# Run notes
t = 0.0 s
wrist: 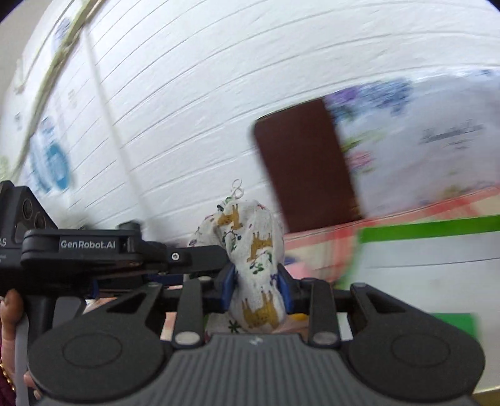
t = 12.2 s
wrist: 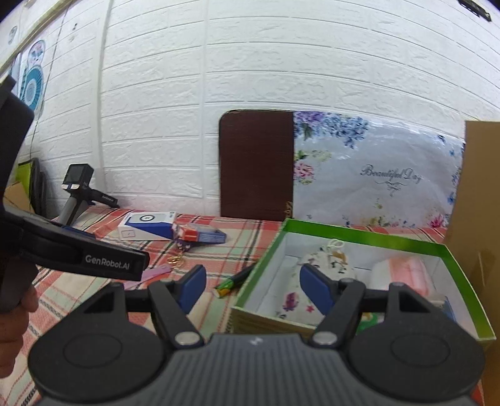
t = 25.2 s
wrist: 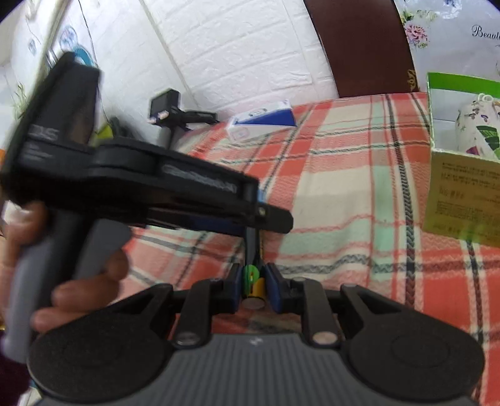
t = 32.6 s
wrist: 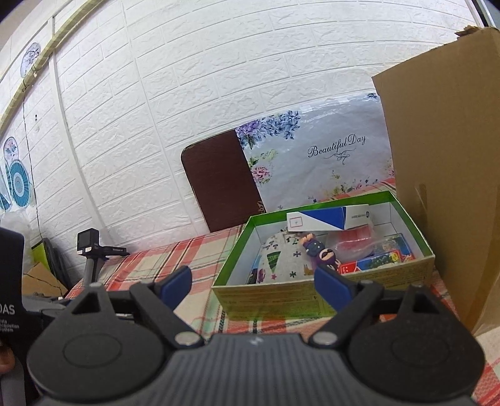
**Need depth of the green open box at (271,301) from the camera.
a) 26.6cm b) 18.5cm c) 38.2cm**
a) 26.6cm

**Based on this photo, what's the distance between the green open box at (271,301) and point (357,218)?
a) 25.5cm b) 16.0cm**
b) 16.0cm

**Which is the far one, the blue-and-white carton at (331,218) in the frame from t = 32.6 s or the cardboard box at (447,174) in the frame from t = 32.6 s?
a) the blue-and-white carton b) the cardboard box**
a) the blue-and-white carton

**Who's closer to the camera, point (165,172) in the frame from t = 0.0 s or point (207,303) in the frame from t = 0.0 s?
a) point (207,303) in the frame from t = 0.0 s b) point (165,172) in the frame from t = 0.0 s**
a) point (207,303) in the frame from t = 0.0 s

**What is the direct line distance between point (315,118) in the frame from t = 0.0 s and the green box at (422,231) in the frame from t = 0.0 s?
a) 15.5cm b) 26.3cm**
b) 26.3cm

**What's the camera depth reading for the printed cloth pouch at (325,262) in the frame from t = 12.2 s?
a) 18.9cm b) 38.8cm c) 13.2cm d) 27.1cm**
d) 27.1cm

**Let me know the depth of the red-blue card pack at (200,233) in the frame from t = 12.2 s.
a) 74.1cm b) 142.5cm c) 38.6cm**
c) 38.6cm

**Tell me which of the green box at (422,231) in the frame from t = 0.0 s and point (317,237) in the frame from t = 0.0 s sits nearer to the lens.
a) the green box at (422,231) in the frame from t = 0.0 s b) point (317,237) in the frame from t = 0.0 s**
a) the green box at (422,231) in the frame from t = 0.0 s

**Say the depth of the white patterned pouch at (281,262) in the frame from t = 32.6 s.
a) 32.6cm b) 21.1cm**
a) 32.6cm

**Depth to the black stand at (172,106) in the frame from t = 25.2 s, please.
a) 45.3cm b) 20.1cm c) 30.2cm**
a) 45.3cm

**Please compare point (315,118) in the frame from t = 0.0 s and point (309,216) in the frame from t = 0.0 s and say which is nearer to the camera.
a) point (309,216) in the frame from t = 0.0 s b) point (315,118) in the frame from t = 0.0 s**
b) point (315,118) in the frame from t = 0.0 s

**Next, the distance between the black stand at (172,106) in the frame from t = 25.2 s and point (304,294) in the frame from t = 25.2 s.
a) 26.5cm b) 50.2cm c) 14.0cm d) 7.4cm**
b) 50.2cm

